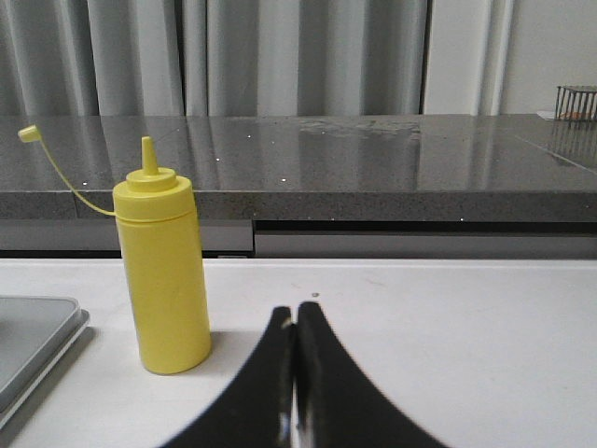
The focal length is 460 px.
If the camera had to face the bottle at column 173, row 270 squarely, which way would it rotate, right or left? left
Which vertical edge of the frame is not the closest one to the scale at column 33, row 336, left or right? right
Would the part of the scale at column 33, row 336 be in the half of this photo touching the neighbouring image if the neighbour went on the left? yes
